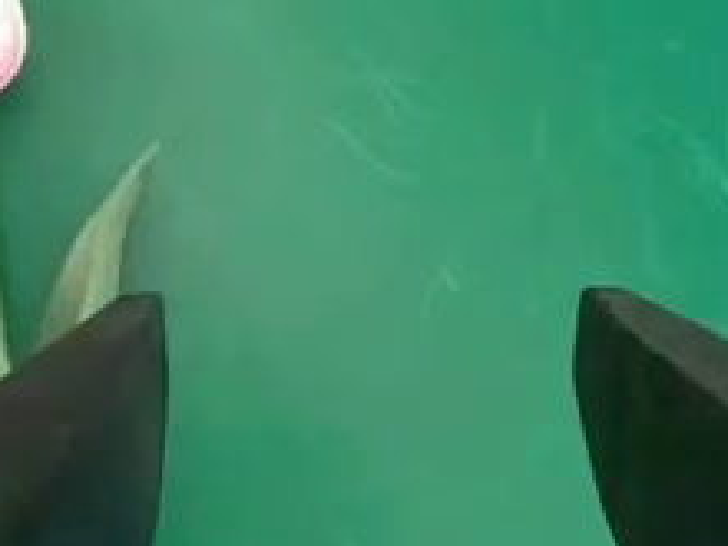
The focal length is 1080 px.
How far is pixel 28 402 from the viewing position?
0.257ft

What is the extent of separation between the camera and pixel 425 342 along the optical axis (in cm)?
22.7

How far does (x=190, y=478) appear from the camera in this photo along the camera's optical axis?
0.696ft

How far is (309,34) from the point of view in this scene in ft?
0.750

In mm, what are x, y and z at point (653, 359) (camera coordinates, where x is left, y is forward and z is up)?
(-23, 91, -7)

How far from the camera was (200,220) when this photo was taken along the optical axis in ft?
0.716

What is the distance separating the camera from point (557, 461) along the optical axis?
0.757ft

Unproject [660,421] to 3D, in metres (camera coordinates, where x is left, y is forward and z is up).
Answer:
(-0.024, 0.092, -0.012)

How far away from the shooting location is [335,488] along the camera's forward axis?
21.9 cm

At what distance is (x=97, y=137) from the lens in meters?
0.215

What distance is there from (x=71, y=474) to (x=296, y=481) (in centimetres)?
14.9

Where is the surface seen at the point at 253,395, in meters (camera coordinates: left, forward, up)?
(0.023, 0.217, -0.024)

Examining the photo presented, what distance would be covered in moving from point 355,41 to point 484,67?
29 mm

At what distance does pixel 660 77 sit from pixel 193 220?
111 mm

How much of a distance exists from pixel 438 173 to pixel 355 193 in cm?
1.9

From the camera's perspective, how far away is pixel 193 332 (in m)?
0.215

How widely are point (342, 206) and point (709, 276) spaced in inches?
3.26
